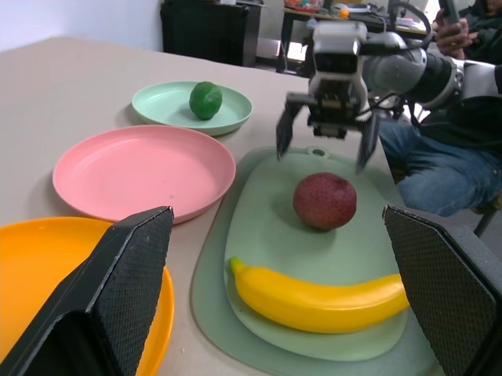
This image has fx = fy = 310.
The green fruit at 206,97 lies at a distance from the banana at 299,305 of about 36.7 cm.
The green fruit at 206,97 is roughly 5.1 cm across.
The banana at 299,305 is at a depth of 22.3 cm.
